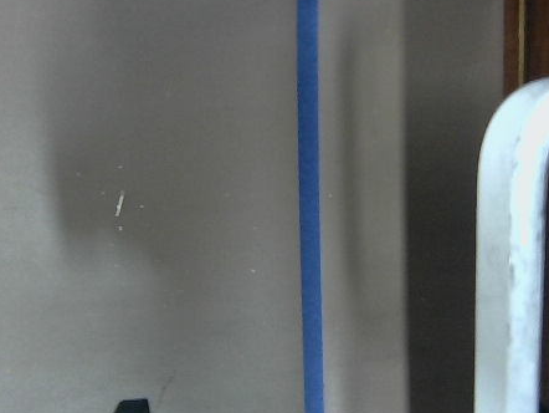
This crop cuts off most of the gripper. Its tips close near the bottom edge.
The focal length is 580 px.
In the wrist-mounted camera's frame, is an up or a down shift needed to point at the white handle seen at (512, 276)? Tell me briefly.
I'd say up.
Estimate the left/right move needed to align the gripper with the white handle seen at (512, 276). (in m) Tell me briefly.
Probably 0.045 m right.
